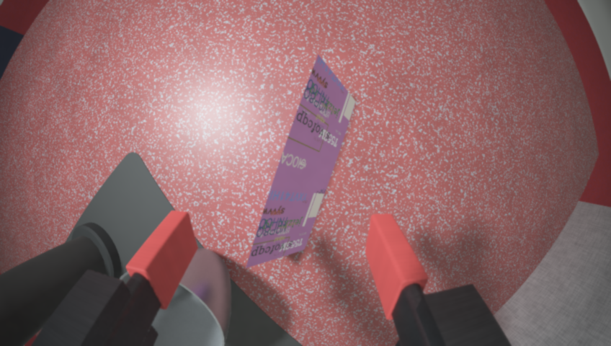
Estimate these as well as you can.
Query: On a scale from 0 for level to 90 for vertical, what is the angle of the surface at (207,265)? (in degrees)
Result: 79
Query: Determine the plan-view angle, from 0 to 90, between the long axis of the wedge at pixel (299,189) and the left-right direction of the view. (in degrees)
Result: 71
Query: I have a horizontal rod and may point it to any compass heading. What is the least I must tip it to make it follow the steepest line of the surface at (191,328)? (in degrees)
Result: 79
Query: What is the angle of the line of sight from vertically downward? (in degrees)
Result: 5
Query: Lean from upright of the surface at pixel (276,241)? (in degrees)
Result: 33
